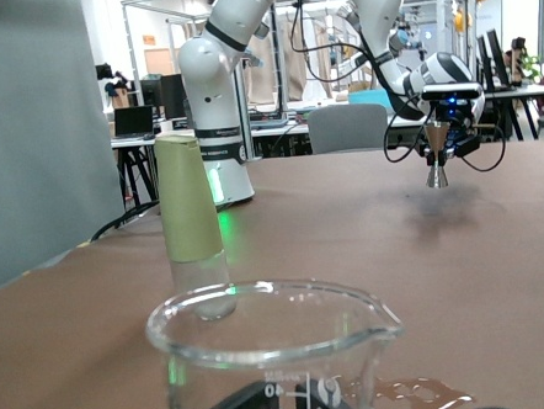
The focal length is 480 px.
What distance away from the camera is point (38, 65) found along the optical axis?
1716 mm

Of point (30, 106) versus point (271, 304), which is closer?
point (271, 304)

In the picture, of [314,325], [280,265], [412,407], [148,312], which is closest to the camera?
[314,325]

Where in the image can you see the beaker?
(272, 388)

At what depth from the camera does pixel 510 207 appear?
2.961ft

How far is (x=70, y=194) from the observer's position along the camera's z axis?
1.841 meters

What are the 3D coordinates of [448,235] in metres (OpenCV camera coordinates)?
(0.307, 0.054, 0.800)

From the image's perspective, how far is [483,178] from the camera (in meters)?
1.155

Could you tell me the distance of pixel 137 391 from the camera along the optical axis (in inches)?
19.70

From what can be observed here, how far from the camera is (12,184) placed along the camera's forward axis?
1.598 m

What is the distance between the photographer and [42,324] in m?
0.685

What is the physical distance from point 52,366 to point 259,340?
51.9 centimetres

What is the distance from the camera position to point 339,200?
3.664ft

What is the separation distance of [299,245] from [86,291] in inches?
13.97

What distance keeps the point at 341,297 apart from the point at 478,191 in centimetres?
100.6

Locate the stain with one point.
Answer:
[417, 388]

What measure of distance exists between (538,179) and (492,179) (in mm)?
104

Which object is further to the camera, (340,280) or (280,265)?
(280,265)

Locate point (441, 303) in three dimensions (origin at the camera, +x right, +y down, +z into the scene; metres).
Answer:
(0.214, 0.125, 0.581)
